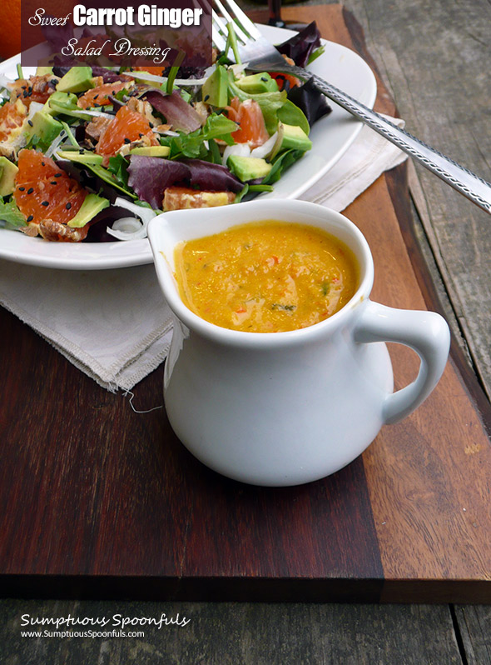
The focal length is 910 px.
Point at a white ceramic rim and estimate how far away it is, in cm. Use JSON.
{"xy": [256, 216], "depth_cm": 36.1}
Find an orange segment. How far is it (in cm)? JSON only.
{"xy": [46, 189], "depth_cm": 48.2}
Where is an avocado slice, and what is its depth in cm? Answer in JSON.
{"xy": [81, 157], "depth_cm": 48.4}
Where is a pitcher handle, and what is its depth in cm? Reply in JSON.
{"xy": [414, 337], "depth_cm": 32.2}
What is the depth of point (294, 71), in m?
0.555
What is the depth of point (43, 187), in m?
0.482
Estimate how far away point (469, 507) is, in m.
0.360
